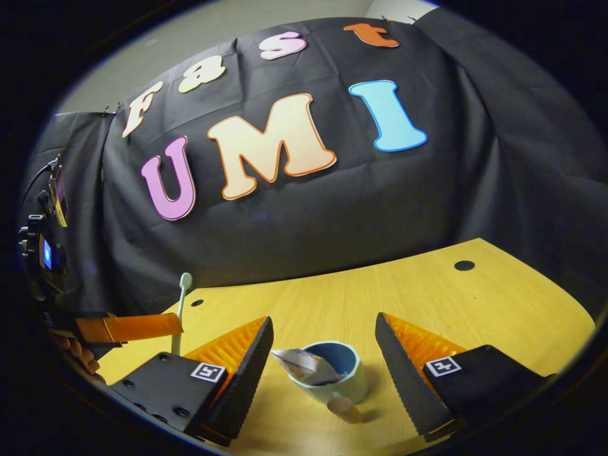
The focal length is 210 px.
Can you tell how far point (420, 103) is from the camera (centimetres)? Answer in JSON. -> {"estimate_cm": 47.2}
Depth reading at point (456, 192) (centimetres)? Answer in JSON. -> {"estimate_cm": 51.0}
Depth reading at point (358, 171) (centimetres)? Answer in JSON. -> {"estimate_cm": 55.7}
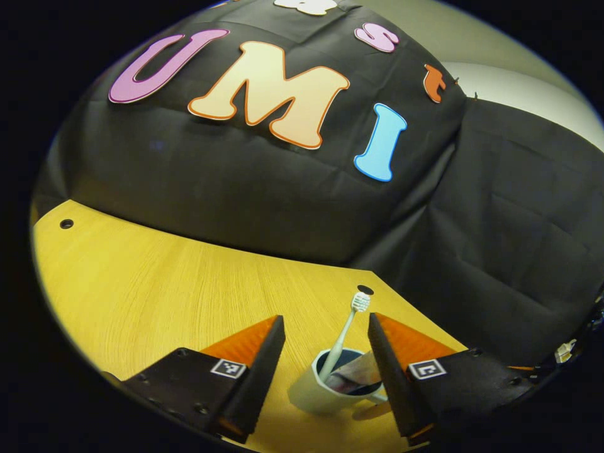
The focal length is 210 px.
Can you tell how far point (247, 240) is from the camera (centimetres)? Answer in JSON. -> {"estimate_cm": 51.6}
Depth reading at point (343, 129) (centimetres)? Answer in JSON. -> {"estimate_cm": 48.7}
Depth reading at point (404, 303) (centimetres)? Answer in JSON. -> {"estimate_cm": 48.5}
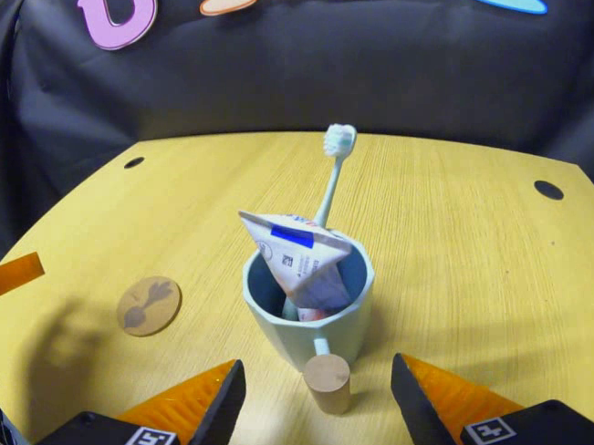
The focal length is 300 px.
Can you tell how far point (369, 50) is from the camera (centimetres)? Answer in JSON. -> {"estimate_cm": 43.9}
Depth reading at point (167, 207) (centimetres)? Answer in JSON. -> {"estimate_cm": 43.0}
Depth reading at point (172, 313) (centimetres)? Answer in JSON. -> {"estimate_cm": 26.6}
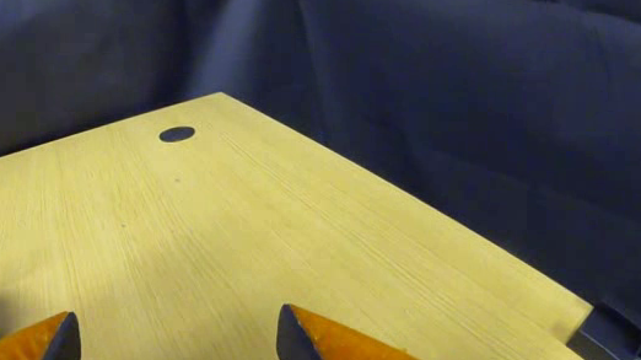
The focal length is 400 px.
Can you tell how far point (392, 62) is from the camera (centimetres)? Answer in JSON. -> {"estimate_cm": 67.2}
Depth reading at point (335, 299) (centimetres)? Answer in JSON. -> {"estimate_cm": 27.1}
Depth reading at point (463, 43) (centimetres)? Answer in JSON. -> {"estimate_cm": 55.3}
